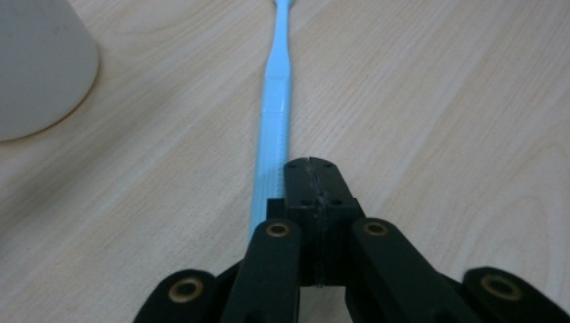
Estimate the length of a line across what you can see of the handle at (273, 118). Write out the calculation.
True size ~ 1.3 cm
Endpoints: (259, 117), (290, 121)
Size in the image = sqrt((290 - 259)**2 + (121 - 117)**2) = 31 px
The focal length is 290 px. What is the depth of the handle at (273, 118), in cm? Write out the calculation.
Depth = focal length * true size / size in the image = 290 * 1.3 / 31 = 12.2 cm
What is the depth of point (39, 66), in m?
0.101
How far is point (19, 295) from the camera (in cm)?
9.4
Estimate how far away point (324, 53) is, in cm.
14.2
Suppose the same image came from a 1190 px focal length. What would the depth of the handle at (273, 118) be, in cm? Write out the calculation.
Depth = focal length * true size / size in the image = 1190 * 1.3 / 31 = 49.9 cm
